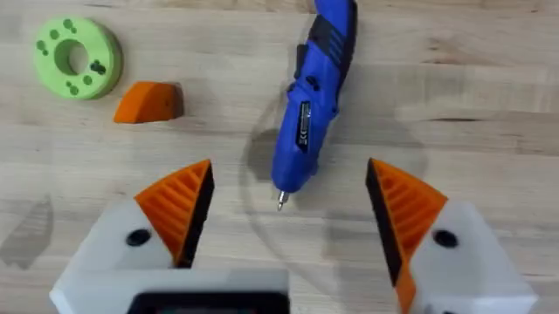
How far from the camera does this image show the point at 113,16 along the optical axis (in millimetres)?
349

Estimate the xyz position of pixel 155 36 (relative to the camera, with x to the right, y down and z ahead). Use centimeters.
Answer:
(-14.1, -12.7, 35.0)

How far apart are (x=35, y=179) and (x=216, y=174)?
0.220 m

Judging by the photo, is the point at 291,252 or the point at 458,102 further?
the point at 291,252

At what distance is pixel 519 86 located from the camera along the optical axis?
337 millimetres

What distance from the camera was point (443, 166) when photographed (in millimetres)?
353

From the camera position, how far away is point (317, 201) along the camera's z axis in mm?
366

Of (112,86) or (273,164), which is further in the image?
(112,86)

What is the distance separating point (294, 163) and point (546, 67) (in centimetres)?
28.1

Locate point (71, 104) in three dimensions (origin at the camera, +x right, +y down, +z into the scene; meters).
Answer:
(-0.243, -0.055, 0.366)

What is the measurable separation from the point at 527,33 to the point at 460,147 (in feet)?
0.435

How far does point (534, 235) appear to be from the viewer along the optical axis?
35.8 centimetres

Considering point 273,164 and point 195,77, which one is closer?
point 273,164

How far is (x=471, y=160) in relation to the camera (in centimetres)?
35.0

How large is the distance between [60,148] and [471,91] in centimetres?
46.6

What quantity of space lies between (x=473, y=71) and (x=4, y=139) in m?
0.536

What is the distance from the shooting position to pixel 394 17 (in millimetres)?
334

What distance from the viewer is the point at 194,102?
0.358 metres

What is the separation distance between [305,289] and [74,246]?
28.7 cm

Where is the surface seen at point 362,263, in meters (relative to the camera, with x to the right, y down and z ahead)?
(0.093, 0.131, 0.374)

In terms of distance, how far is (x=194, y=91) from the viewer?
1.168 feet
